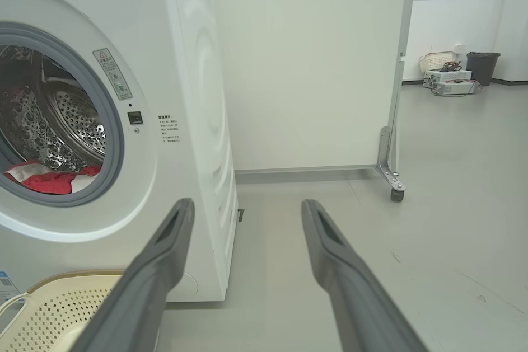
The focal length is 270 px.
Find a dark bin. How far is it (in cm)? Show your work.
Position in the image: (484, 67)
Edges: (465, 68), (493, 69)
Size in the image = sqrt((493 - 465)^2 + (69 - 68)^2) = 28 px
Physical size: about 24.8 cm
Distance from the camera = focal length * physical size / size in the image = 270 * 24.8 / 28 = 239.1 cm
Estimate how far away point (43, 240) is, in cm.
58.7
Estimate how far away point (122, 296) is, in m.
0.07
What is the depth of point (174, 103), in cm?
43.0
